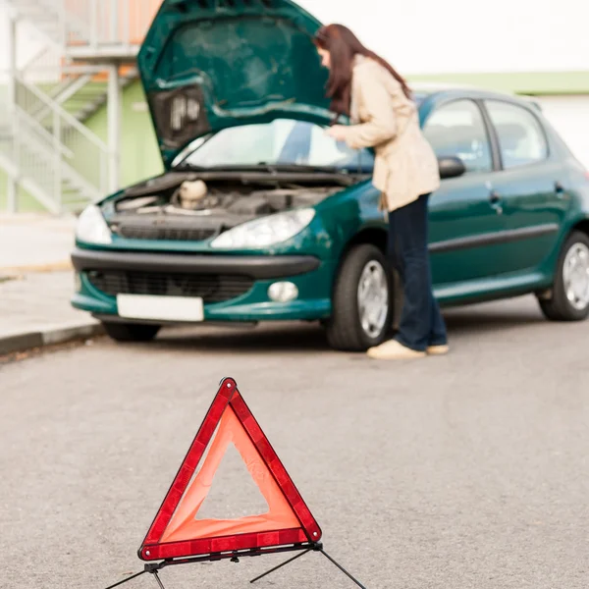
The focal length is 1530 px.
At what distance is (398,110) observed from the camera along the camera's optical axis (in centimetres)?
880

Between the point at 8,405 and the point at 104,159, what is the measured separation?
692 inches

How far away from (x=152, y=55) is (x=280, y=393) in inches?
123

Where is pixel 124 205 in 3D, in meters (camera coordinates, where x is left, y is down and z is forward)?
(1.05, -0.55, 9.41)

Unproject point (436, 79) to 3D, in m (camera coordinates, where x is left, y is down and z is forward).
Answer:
(-2.17, -3.30, 23.38)

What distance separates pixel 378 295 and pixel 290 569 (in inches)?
188

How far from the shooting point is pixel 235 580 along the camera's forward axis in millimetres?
4332

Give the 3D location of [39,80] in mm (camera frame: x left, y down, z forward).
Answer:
(4305, -3608, 25797)

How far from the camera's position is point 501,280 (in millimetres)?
10070

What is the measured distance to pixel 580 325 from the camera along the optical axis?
10.6m

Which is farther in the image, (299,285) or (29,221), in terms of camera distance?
(29,221)

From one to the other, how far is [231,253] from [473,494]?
3.56 m

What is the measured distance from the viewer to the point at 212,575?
439cm

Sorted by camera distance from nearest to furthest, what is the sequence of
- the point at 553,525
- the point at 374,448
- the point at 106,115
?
the point at 553,525 → the point at 374,448 → the point at 106,115

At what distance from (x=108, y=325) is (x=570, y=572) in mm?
5552

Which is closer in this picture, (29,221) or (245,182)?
(245,182)

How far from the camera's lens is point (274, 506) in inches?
156

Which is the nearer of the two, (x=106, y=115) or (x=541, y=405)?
(x=541, y=405)

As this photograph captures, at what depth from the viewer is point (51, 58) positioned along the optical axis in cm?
2555

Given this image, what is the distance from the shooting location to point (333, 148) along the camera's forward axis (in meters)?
9.49

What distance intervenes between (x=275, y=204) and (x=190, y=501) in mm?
5160

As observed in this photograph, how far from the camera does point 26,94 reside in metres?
25.1

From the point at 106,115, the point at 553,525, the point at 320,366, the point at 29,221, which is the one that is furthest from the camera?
the point at 106,115
